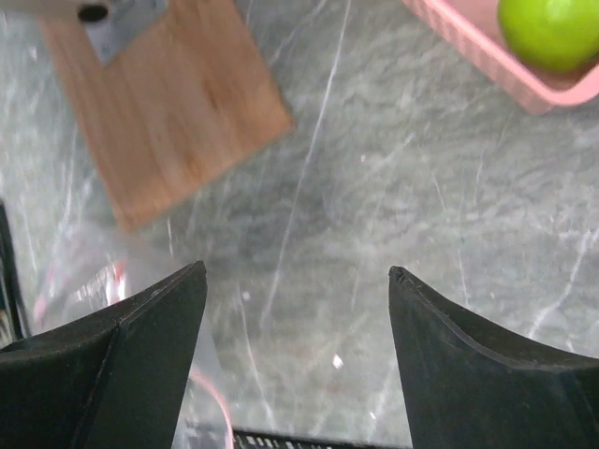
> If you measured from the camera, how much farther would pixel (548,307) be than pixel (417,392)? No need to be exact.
Pixel (548,307) is 19 cm farther back.
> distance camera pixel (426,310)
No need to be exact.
The depth is 10 cm.
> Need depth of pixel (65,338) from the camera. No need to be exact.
8 cm from the camera.
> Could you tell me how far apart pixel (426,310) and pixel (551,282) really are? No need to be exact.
Looks like 26 cm.
